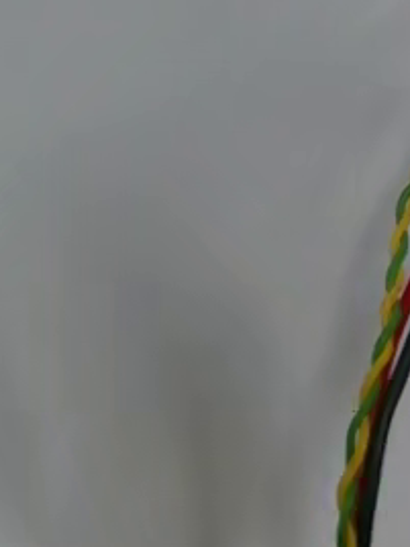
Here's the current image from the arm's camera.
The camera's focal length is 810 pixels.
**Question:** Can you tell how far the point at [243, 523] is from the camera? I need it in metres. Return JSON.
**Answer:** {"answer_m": 0.127}

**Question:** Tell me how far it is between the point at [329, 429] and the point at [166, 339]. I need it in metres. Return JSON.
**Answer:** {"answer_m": 0.029}

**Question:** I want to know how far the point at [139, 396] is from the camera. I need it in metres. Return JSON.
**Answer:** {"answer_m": 0.123}

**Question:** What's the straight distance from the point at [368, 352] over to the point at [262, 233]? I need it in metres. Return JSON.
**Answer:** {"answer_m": 0.024}

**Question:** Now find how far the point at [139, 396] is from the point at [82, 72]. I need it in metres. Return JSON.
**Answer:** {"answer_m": 0.047}

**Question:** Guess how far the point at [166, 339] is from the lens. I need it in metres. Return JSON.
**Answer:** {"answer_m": 0.121}

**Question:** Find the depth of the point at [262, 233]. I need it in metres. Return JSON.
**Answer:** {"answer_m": 0.117}

